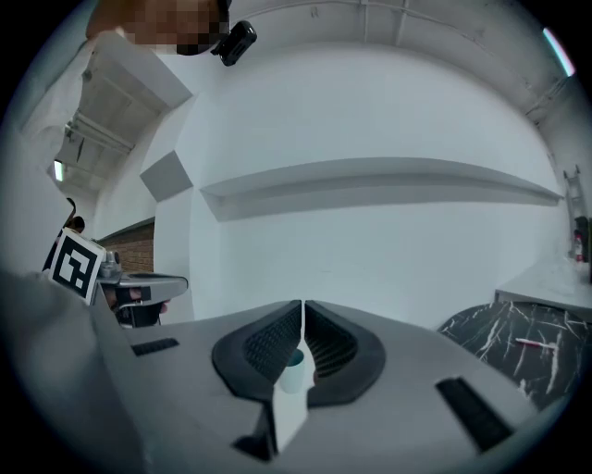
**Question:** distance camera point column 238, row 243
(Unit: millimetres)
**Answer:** 697 mm.

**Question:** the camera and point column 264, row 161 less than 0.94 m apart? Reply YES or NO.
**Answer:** YES.

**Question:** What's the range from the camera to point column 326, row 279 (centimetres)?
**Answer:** 60.0 cm.

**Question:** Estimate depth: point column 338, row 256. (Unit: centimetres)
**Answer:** 59.7 cm.

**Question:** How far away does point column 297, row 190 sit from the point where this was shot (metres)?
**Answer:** 0.655 m.

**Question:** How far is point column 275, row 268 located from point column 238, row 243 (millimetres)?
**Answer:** 243 mm.

